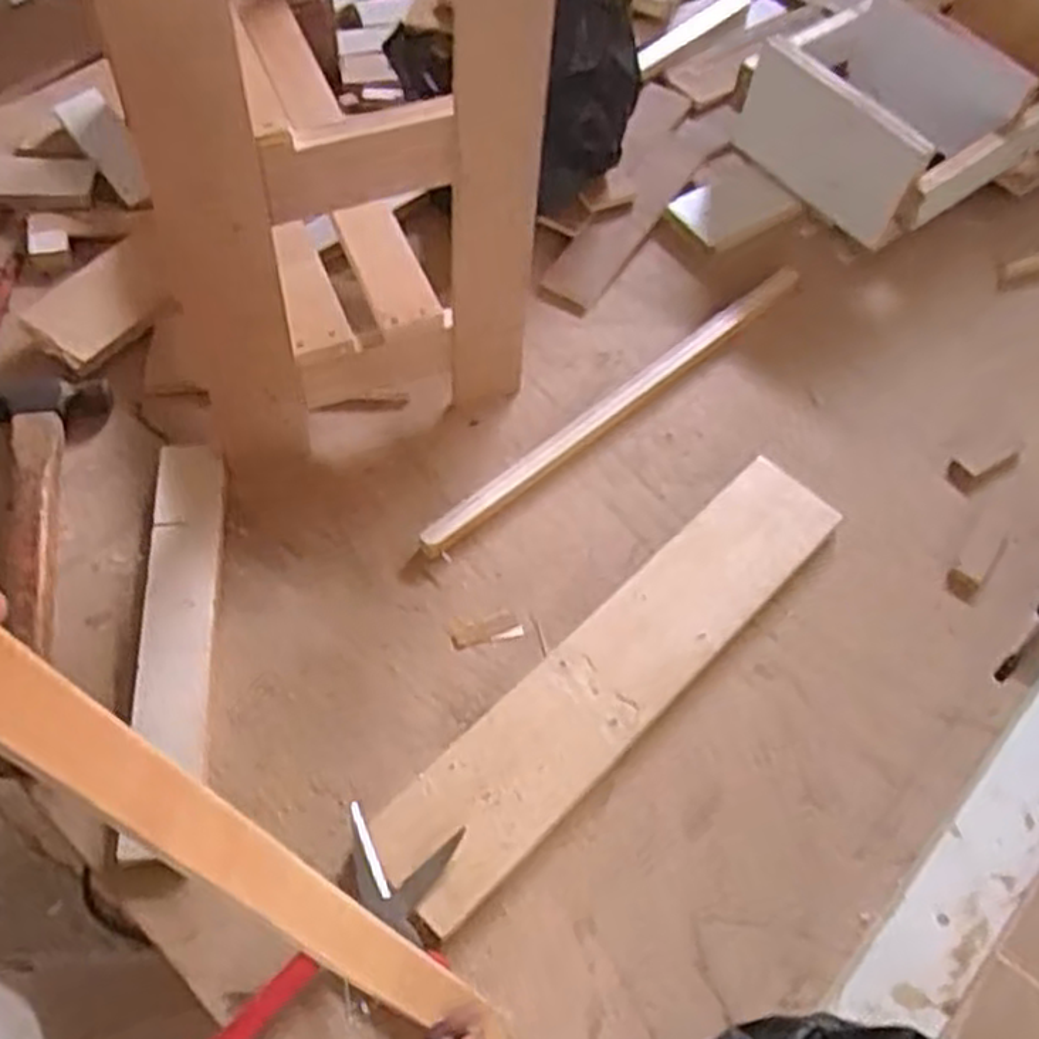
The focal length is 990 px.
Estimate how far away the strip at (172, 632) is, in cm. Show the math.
Edge pixels: (190, 445), (169, 760)
Physical span ≈ 21.1 cm
Span in pixels = √((190 − 169)² + (760 − 445)²) = 316 px
Depth = focal length × physical span / span in pixels = 990 × 21.1 / 316 = 66.1 cm
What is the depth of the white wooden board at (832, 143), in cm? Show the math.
Edge pixels: (749, 88), (903, 198)
Physical span ≈ 17.0 cm
Span in pixels = √((903 − 749)² + (198 − 88)²) = 189 px
Depth = focal length × physical span / span in pixels = 990 × 17.0 / 189 = 89.0 cm
